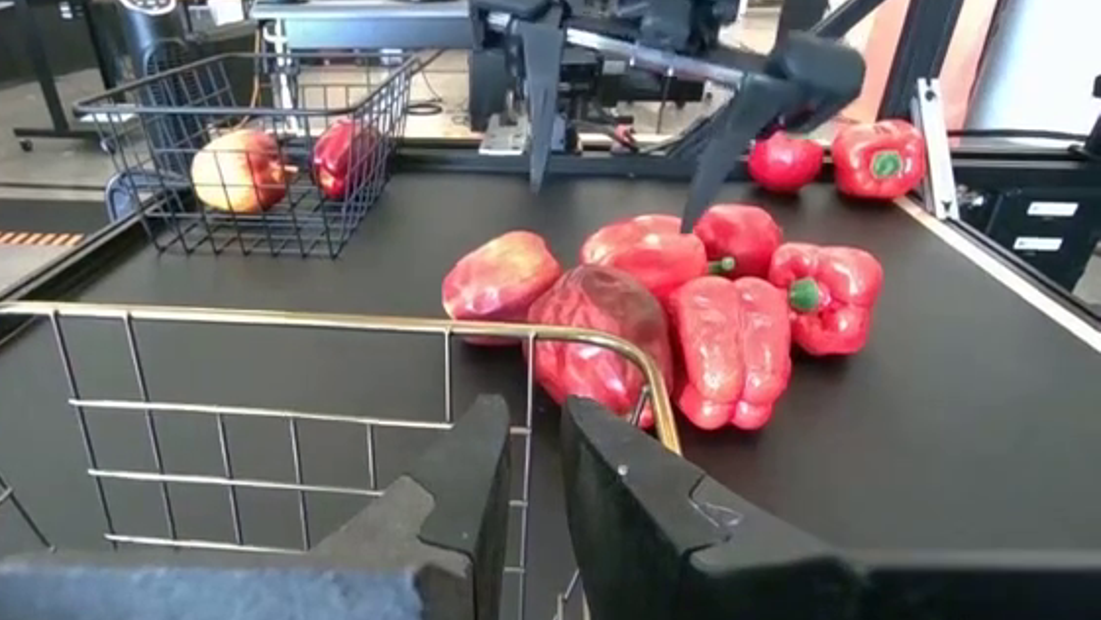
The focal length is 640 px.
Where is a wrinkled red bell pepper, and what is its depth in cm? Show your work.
Position in the image: (829, 277)
Opposite edges: (818, 354), (828, 247)
Size in pixels = √((828 − 818)² + (354 − 247)²) = 107 px
True size ≈ 6.5 cm
Distance = focal length × true size / size in pixels = 640 × 6.5 / 107 = 38.9 cm
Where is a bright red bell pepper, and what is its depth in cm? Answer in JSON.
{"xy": [784, 157], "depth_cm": 65.2}
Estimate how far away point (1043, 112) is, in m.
2.531
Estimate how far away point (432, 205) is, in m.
0.618
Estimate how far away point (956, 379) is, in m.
0.375
